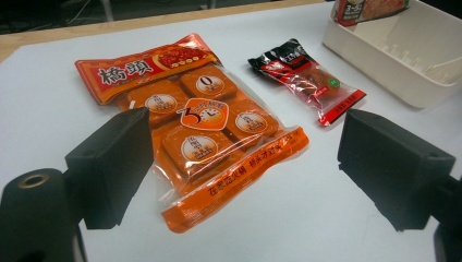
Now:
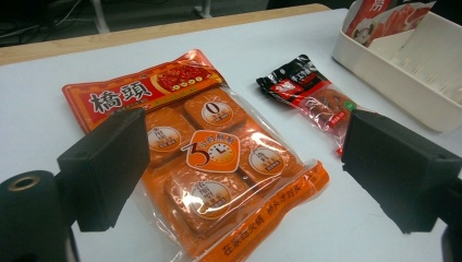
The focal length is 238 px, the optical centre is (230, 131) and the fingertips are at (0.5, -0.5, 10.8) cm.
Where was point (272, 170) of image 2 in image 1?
[255, 130]
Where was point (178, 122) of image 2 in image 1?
[175, 91]
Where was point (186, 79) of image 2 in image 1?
[184, 58]
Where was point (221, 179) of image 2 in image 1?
[210, 135]
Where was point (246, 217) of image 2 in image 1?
[230, 167]
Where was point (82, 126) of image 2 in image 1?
[91, 93]
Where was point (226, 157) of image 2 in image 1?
[215, 119]
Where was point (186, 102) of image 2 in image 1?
[183, 76]
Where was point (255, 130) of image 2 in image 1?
[243, 100]
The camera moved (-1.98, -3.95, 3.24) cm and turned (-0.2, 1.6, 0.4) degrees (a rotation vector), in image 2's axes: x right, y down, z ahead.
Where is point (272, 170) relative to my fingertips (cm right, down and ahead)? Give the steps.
Same point in image 1: (255, 130)
Lens distortion: small
Without the rotation = (255, 130) rotated by (0.2, -1.6, -0.4) degrees = (248, 129)
Parallax in y = 129 - 170 = -41 px
Pixels from centre = 129 - 131 = -2 px
Depth = (focal length * move down - pixels from centre * move ahead) / parallax = (238 * (-3.95) - (-2) * 3.24) / (-41) = (-940.1 - (-6.48)) / (-41) = -933.62 / (-41) = 22.8 cm
Right of the camera = (x - centre x) * depth / focal length = (272 - 230) * 22.8 / 238 = 4.0 cm
Down from the camera = (y - centre y) * depth / focal length = (170 - 131) * 22.8 / 238 = 3.7 cm
From the fingertips = (right, down, depth) - fingertips = (4.0, 3.7, 22.8) - (0.5, -0.5, 10.8) = (3.5, 4.2, 12.0) cm
Would the fingertips close on that exact spot? no
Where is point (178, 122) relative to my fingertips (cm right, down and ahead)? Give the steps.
Same point in image 1: (175, 91)
Lens distortion: small
Without the rotation = (175, 91) rotated by (0.2, -1.6, -0.4) degrees = (168, 90)
Parallax in y = 90 - 122 = -32 px
Pixels from centre = 90 - 131 = -41 px
Depth = (focal length * move down - pixels from centre * move ahead) / parallax = (238 * (-3.95) - (-41) * 3.24) / (-32) = (-940.1 - (-132.84)) / (-32) = -807.26 / (-32) = 25.2 cm
Right of the camera = (x - centre x) * depth / focal length = (178 - 230) * 25.2 / 238 = -5.5 cm
Down from the camera = (y - centre y) * depth / focal length = (122 - 131) * 25.2 / 238 = -1.0 cm
From the fingertips = (right, down, depth) - fingertips = (-5.5, -1.0, 25.2) - (0.5, -0.5, 10.8) = (-6.0, -0.5, 14.4) cm
Would the fingertips close on that exact spot? no
